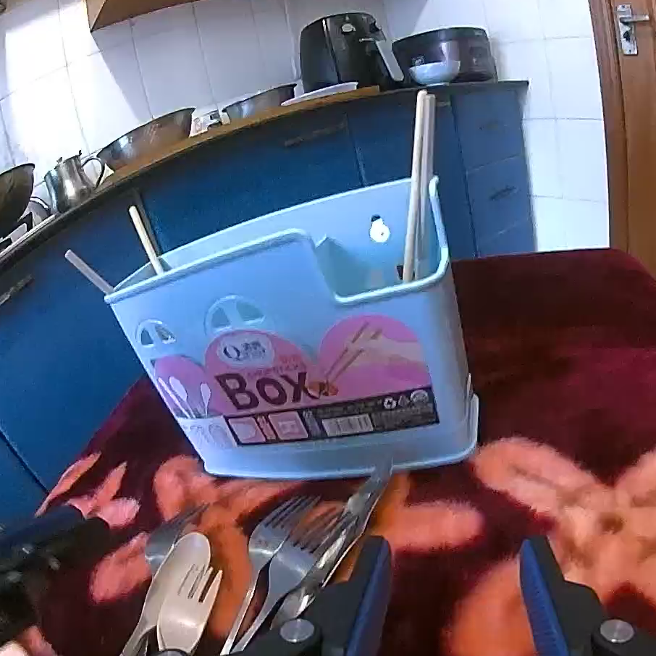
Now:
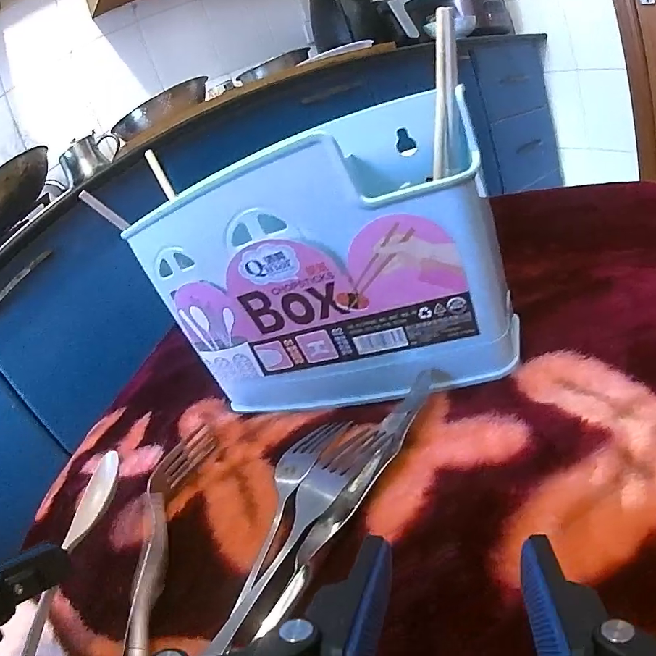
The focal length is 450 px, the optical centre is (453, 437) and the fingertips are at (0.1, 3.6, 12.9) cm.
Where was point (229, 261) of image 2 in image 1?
[208, 343]
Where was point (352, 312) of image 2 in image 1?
[322, 398]
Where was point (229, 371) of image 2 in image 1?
[205, 438]
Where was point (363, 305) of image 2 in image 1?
[333, 393]
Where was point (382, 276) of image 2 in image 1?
[351, 369]
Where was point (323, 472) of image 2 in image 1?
[294, 549]
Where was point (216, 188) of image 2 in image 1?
[197, 272]
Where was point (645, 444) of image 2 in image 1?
[587, 534]
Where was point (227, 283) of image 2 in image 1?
[206, 362]
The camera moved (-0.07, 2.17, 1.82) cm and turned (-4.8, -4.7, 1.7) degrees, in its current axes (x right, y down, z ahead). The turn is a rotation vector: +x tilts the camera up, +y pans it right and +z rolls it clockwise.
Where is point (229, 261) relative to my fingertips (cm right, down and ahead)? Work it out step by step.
Match in image 1: (208, 343)
Lens distortion: too large to triangulate
Depth ≈ 17.5 cm
Right of the camera ≈ -10.2 cm
Down from the camera ≈ -8.1 cm
Offset = (right, down, depth) − fingertips = (-10.2, -8.1, 17.5) − (0.1, 3.6, 12.9) = (-10.3, -11.7, 4.6) cm
Between the fingers? no
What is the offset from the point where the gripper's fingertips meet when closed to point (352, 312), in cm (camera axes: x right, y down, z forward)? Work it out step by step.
Match in image 1: (322, 398)
Lens distortion: too large to triangulate
Depth ≈ 19.3 cm
Right of the camera ≈ -4.5 cm
Down from the camera ≈ -5.6 cm
Offset = (right, down, depth) − fingertips = (-4.5, -5.6, 19.3) − (0.1, 3.6, 12.9) = (-4.6, -9.2, 6.4) cm
Between the fingers? no
